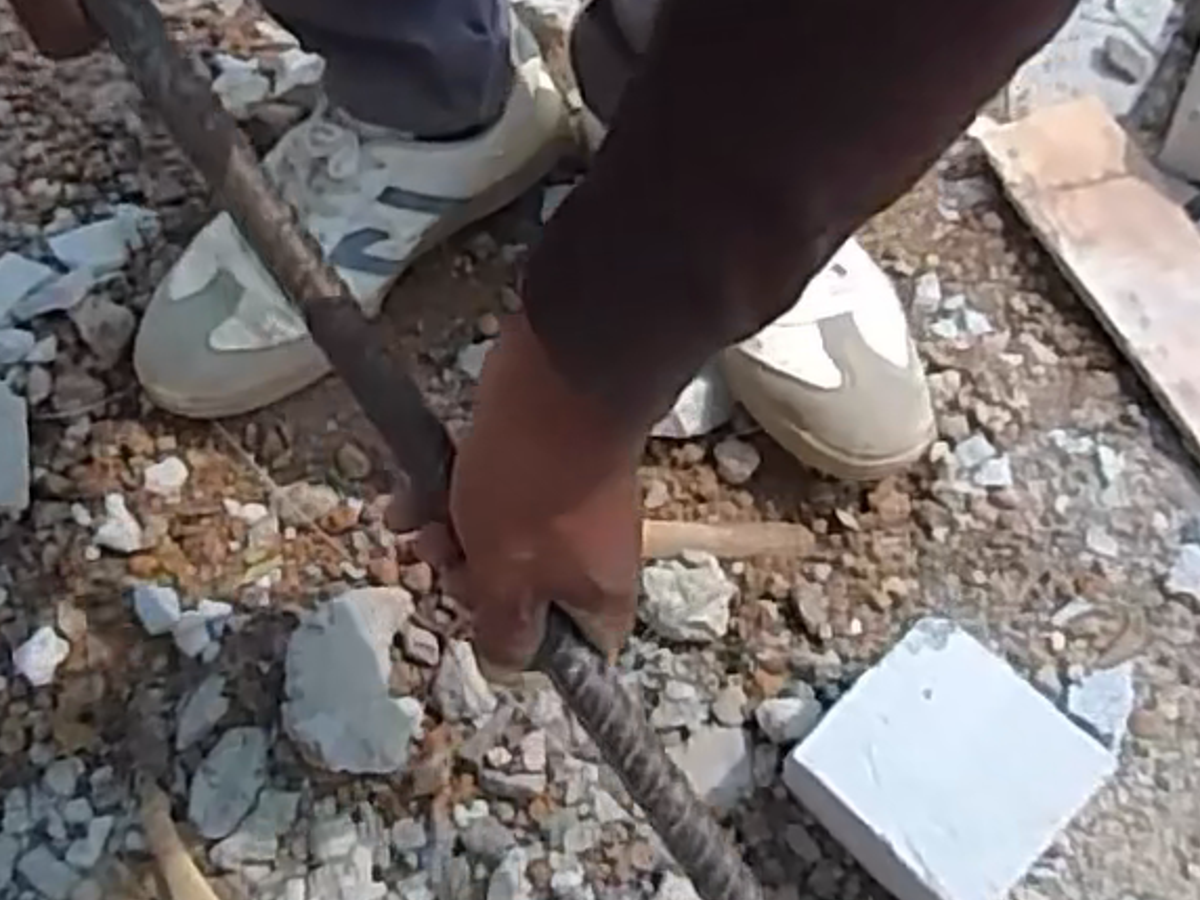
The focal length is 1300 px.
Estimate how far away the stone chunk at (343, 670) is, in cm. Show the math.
Edges: (352, 589), (352, 775)
Actual size ≈ 9.1 cm
Size in pixels = 775 - 589 = 186 px
Distance from the camera = focal length × actual size / size in pixels = 1300 × 9.1 / 186 = 63.6 cm
